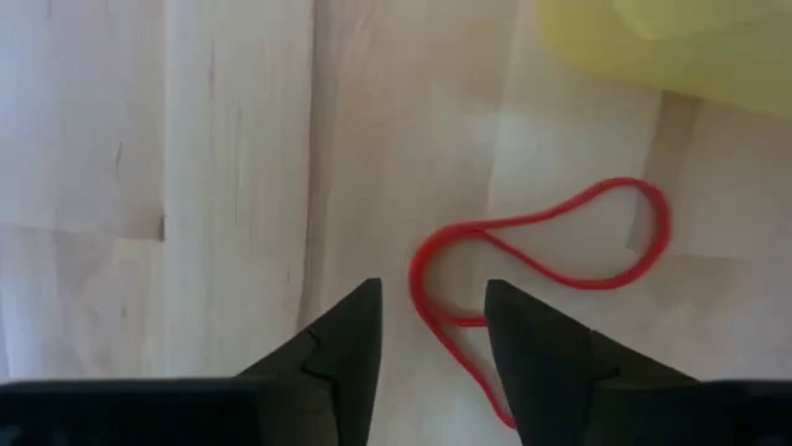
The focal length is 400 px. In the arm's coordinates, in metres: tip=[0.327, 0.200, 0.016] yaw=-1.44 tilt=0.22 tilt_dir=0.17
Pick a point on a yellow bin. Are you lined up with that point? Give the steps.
Yellow bin: at (705, 48)
Going straight down, the gripper lands at: (434, 289)
Error right in the image ≈ 0.071 m
Error up in the image ≈ 0.066 m
Image right, in the arm's axes = (cos(yaw), sin(yaw)) = (cos(-1.44), sin(-1.44)) = (0.130, -0.991)
Image up, in the arm's axes = (-sin(yaw), cos(yaw)) = (0.991, 0.130)
Move = error right * image right + error up * image up = 0.071 * (0.130, -0.991) + 0.066 * (0.991, 0.130) = (0.075, -0.062) m
New position = tip + move = (0.327, 0.200) + (0.075, -0.062) = (0.402, 0.138) m
Length of the move = sqrt(0.075^2 + (-0.062)^2) = 0.097 m
Lined up (within 0.02 m)? 0.097 >= 0.02, so no
